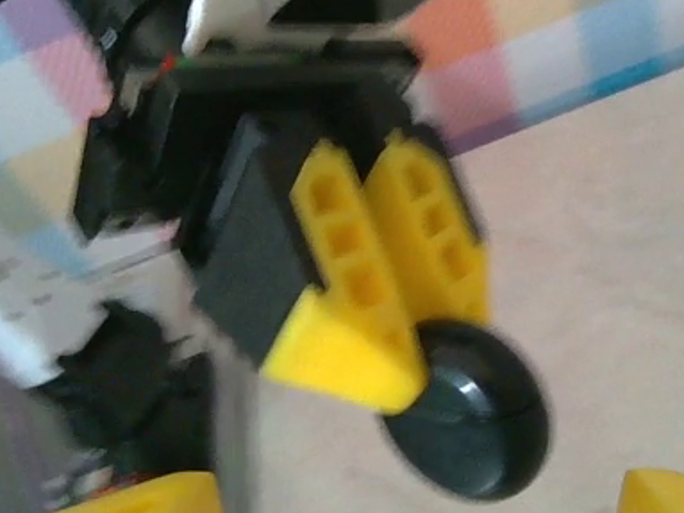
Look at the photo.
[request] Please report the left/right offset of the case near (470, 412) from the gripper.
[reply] 1.3 centimeters right
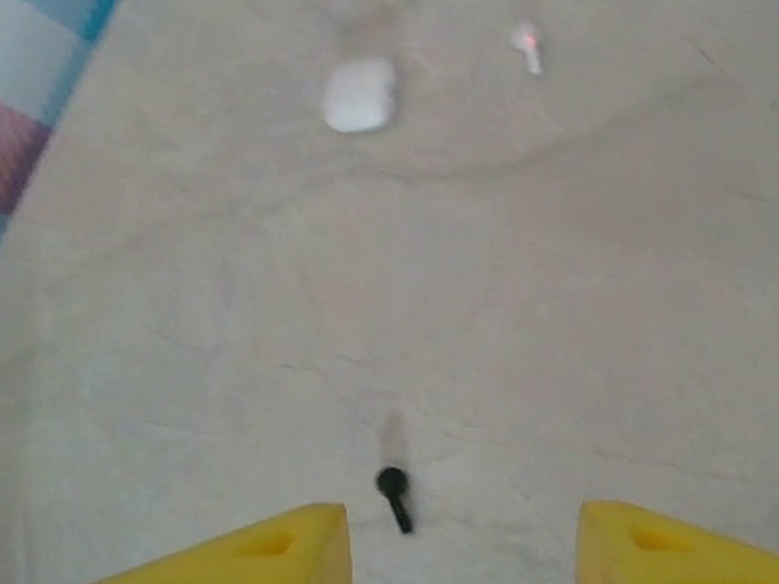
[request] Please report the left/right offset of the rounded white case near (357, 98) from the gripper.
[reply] 5.6 centimeters left
